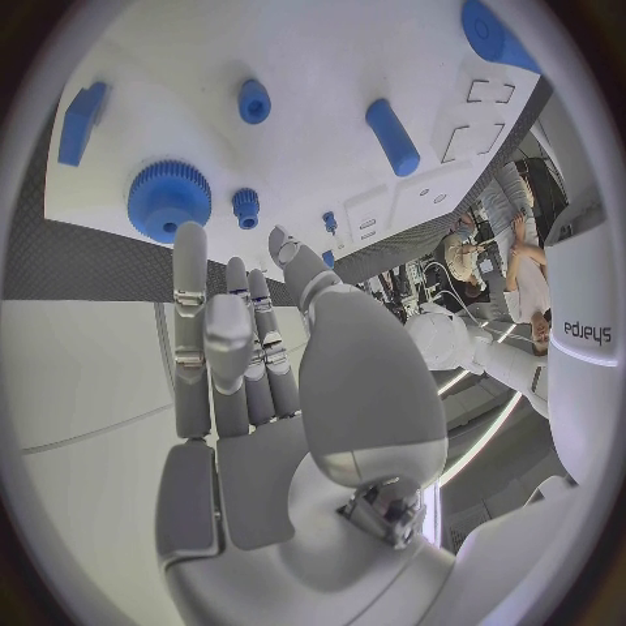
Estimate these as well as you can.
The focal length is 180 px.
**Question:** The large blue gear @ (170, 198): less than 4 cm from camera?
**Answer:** no

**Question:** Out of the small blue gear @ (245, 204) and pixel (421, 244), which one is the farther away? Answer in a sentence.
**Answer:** From the camera's viewpoint, the farther of the small blue gear @ (245, 204) and pixel (421, 244) is pixel (421, 244).

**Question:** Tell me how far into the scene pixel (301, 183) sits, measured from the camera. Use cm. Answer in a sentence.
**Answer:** Pixel (301, 183) appears at a camera distance of 13.9 cm.

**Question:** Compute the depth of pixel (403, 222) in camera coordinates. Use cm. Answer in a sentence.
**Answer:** Seen from the camera, pixel (403, 222) lies at a depth of 26.4 cm.

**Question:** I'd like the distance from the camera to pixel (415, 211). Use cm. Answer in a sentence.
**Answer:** The estimated depth of pixel (415, 211) from the camera is 23.2 cm.

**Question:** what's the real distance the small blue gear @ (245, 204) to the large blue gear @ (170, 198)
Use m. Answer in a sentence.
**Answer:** The 3D distance between the small blue gear @ (245, 204) and the large blue gear @ (170, 198) comes to 0.058 m.

